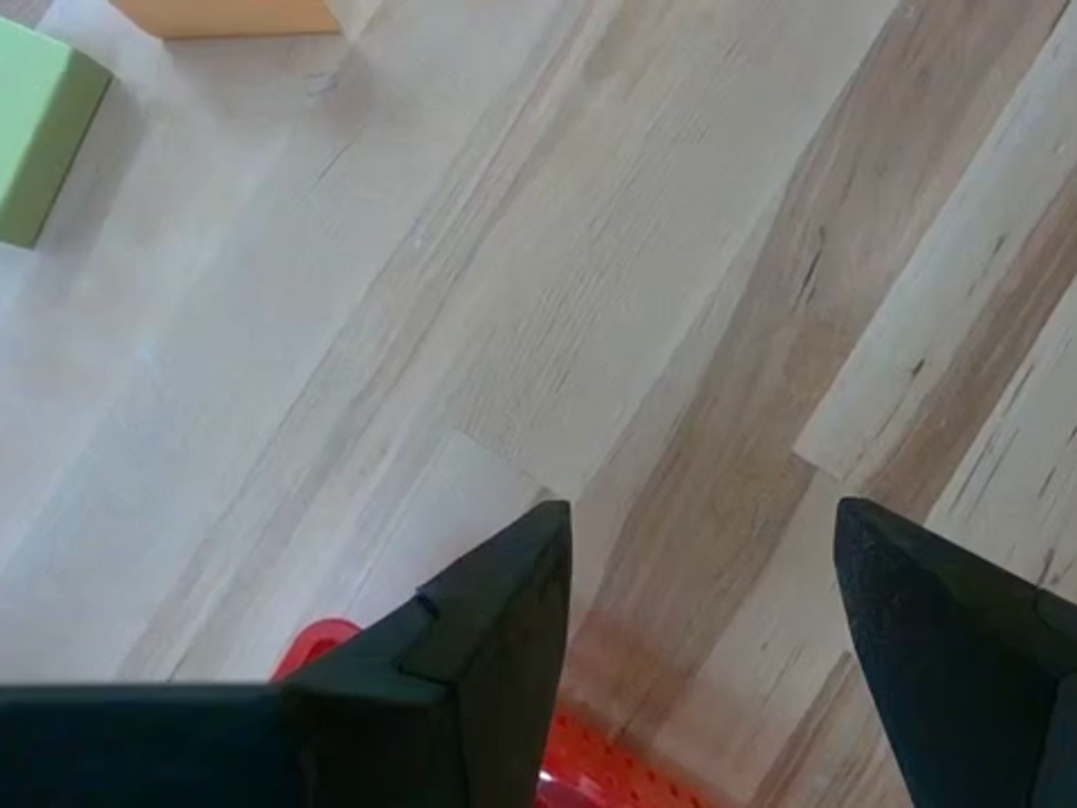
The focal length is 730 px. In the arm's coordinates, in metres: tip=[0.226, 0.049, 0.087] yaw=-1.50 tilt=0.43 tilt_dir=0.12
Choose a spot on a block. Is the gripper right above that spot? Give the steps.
Block: pixel (21, 104)
Spot straight below the gripper: (690, 503)
Gap right in the picture ≈ -0.195 m
Gap up in the picture ≈ 0.117 m
Picture right, in the arm's axes = (cos(yaw), sin(yaw)) = (cos(-1.50), sin(-1.50)) = (0.071, -0.997)
Picture up, in the arm's axes = (-sin(yaw), cos(yaw)) = (0.997, 0.071)
Move = gap right · picture right + gap up · picture up = -0.195 · (0.071, -0.997) + 0.117 · (0.997, 0.071) = (0.103, 0.203) m
Goal = tip + move = (0.226, 0.049) + (0.103, 0.203) = (0.329, 0.252) m
Length of the move = √(0.103² + 0.203²) = 0.228 m
Lined up (within 0.02 m)? 0.228 ≥ 0.02, so no
